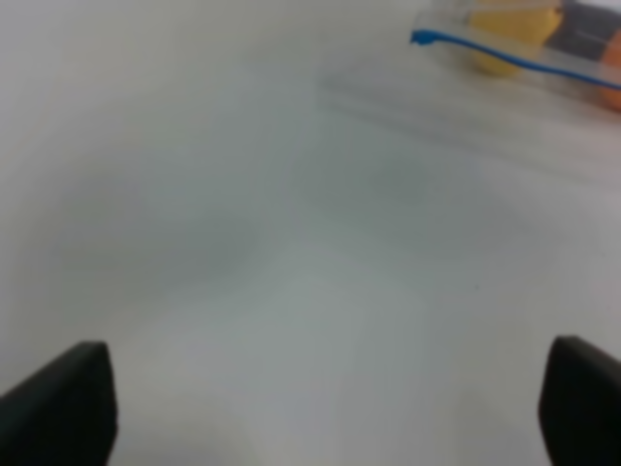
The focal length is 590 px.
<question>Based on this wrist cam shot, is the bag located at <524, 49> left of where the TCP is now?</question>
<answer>no</answer>
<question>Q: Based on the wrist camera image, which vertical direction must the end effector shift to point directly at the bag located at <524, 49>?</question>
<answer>up</answer>
